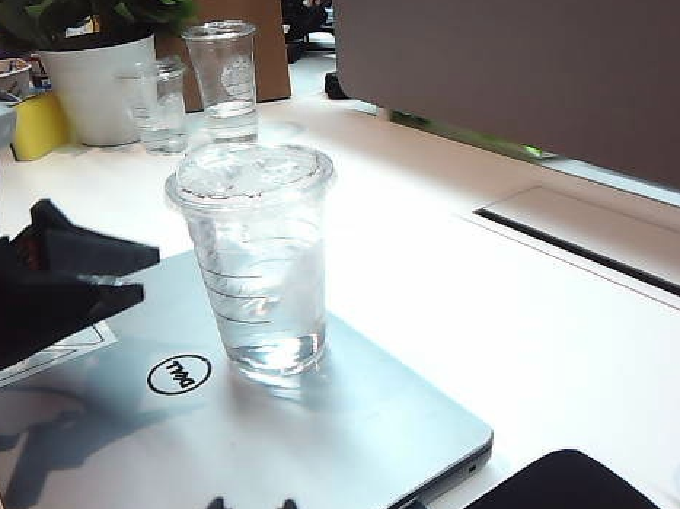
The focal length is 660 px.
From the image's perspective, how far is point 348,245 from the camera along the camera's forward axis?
60.5cm

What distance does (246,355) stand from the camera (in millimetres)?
409

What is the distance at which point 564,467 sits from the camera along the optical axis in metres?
0.346

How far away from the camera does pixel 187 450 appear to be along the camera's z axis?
35.6 centimetres

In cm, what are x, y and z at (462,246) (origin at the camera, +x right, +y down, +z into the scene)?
(10.8, -0.7, 58.9)

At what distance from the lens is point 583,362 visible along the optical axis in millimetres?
432

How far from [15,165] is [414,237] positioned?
0.592 m

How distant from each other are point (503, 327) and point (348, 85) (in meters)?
0.623

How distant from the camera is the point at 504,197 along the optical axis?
67.6cm

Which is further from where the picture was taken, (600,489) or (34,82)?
(34,82)

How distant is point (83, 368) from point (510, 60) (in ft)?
1.762

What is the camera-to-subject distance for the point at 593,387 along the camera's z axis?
40.9cm

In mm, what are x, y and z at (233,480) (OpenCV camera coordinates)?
(-54, 116, 334)

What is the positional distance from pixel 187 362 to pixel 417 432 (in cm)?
16.0

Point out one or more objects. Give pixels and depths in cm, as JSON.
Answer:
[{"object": "potted plant", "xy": [91, 9], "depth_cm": 88.9}, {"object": "cup", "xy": [259, 271], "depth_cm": 36.3}]

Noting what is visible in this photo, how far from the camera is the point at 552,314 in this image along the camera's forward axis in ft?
1.584

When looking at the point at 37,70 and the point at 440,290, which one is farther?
the point at 37,70
